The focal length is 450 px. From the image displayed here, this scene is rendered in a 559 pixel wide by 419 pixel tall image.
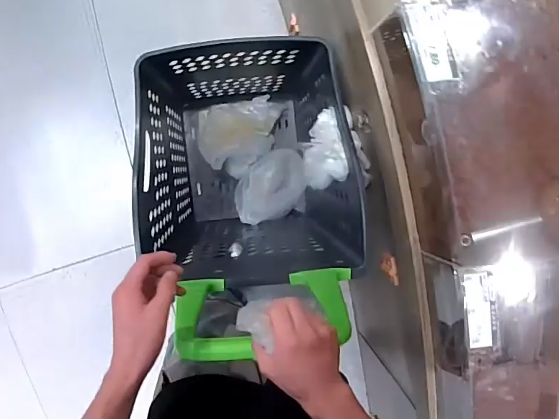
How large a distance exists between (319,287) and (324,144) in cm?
27.4

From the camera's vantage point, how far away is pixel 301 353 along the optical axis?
0.451 metres

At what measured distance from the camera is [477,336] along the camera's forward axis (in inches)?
20.29

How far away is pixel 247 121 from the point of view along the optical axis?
112.2 centimetres

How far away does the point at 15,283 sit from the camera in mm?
1283

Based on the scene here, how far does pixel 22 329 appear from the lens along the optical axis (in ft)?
4.239

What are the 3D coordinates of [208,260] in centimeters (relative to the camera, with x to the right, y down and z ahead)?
(-13.2, 9.4, 81.9)

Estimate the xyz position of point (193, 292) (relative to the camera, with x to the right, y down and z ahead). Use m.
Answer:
(-0.128, 0.122, 0.644)

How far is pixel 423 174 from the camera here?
63.7 centimetres

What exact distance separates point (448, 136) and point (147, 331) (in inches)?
15.85

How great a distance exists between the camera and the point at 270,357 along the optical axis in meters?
0.463

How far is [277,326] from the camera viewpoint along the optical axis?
46.1 centimetres

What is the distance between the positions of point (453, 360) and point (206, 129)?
0.821 meters

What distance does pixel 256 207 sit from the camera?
3.638ft

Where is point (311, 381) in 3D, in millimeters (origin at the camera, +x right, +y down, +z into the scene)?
(36, 184, 452)
